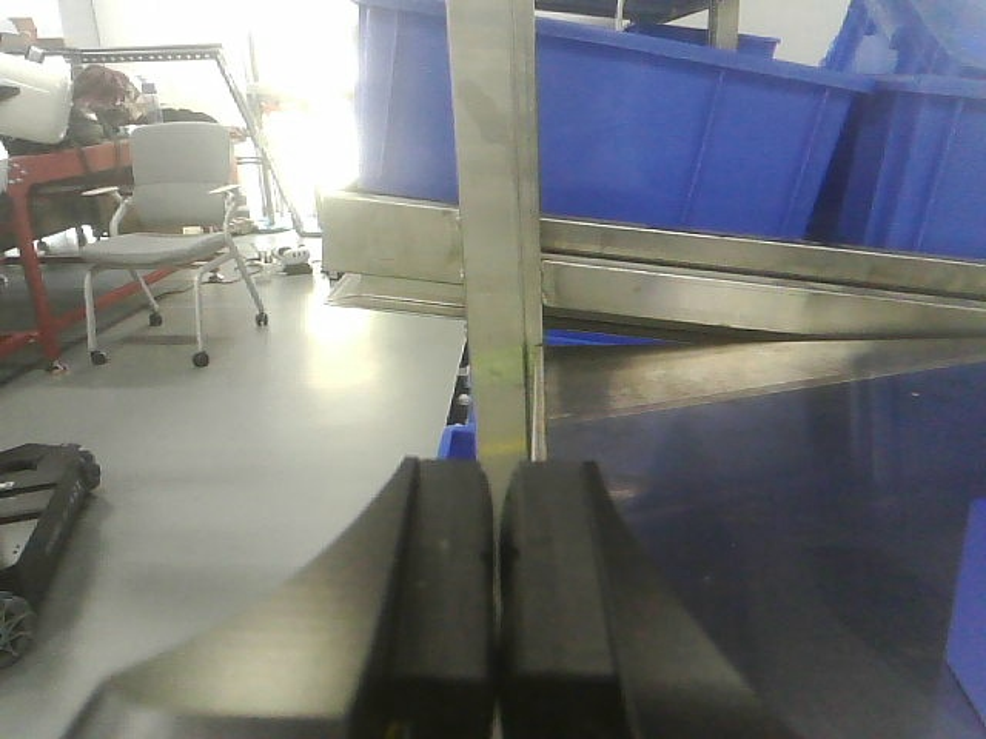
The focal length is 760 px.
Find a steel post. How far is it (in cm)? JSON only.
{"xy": [496, 231], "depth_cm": 60.4}
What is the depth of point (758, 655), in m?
0.309
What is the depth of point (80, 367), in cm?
284.9
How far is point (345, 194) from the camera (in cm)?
66.7
